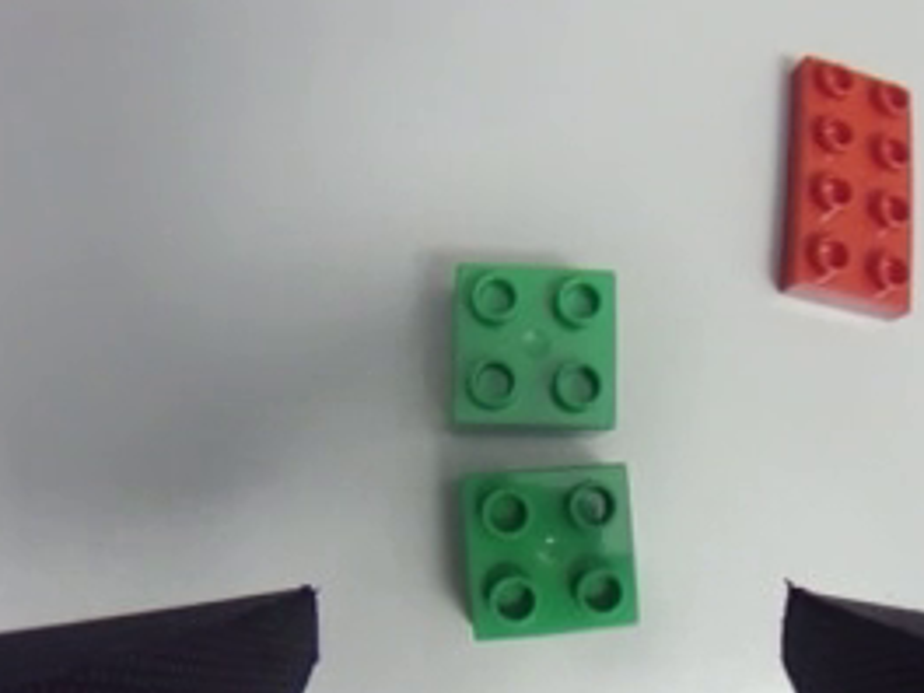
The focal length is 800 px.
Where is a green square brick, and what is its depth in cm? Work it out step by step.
Location: (540, 516)
Edge pixels: (468, 558), (632, 545)
Apparent size = sqrt((632 - 468)^2 + (558 - 545)^2) = 165 px
Real size: about 3.1 cm
Distance = focal length * real size / apparent size = 800 * 3.1 / 165 = 15.0 cm
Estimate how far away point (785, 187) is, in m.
0.185
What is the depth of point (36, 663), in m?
0.051
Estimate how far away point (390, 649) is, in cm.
15.8
